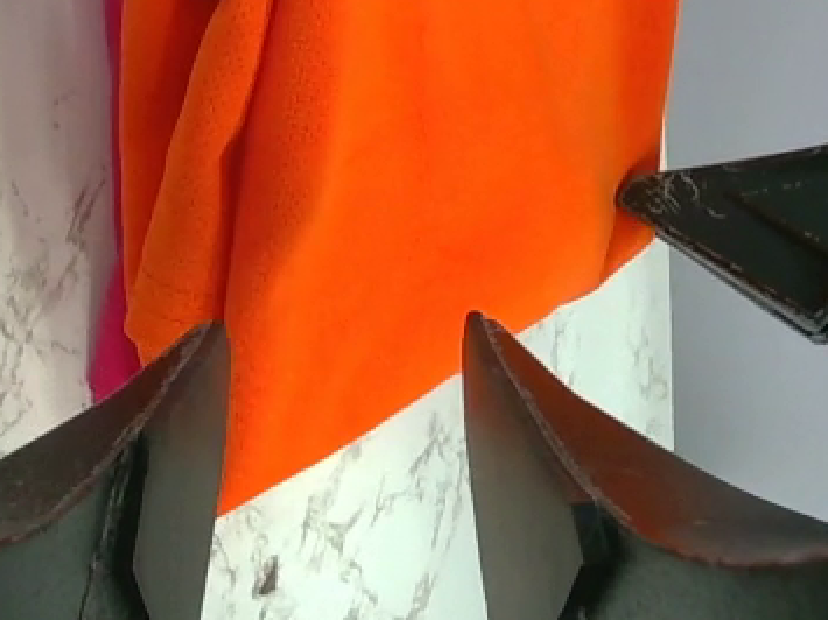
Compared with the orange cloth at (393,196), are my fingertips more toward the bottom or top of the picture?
bottom

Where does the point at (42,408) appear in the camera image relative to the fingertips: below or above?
below

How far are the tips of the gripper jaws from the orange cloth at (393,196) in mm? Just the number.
52

